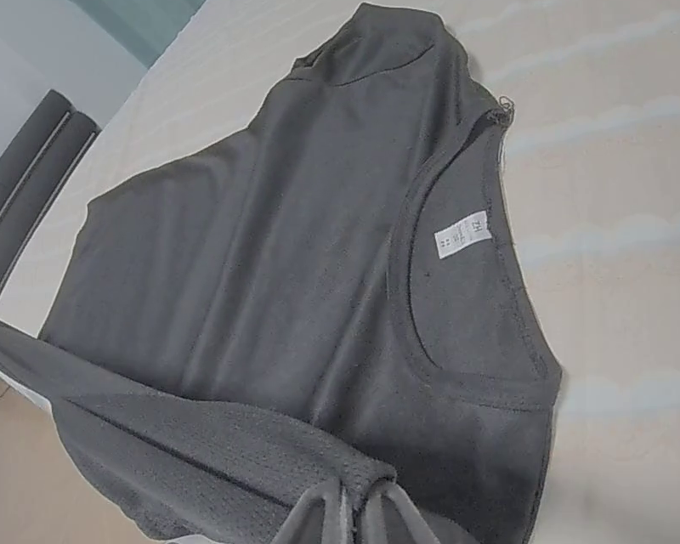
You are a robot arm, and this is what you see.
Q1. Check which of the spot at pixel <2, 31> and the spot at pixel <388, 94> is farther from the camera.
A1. The spot at pixel <2, 31>

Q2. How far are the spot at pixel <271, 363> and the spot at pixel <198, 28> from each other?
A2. Approx. 1011 mm

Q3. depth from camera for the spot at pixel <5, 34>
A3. Approx. 1772 mm

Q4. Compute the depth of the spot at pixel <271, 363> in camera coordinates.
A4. Approx. 262 mm

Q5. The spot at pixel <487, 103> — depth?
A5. Approx. 264 mm

